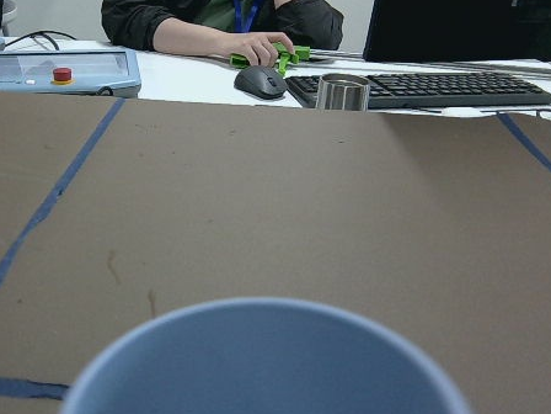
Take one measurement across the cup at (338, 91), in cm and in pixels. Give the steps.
Real span ≈ 5.5 cm
Opposite edges: (318, 91), (368, 93)
Apparent span = sqrt((368 - 318)^2 + (93 - 91)^2) = 50 px
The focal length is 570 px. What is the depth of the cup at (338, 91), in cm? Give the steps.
Depth = focal length * real span / apparent span = 570 * 5.5 / 50 = 62.7 cm
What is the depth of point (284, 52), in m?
1.126
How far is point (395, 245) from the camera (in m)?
0.369
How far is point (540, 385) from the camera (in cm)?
26.3
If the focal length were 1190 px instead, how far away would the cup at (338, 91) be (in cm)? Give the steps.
Depth = focal length * real span / apparent span = 1190 * 5.5 / 50 = 130.9 cm
